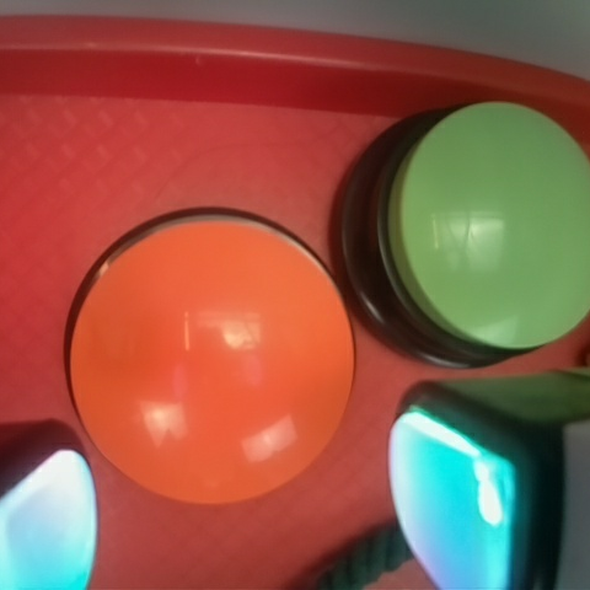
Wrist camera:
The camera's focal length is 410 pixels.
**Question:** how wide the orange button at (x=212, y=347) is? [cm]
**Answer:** About 6.9 centimetres

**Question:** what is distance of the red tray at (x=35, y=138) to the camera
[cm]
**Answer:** About 12.5 centimetres

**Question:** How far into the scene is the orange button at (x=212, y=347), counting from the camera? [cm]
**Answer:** About 9.8 centimetres

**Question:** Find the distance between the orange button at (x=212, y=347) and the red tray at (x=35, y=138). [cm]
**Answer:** About 9.1 centimetres

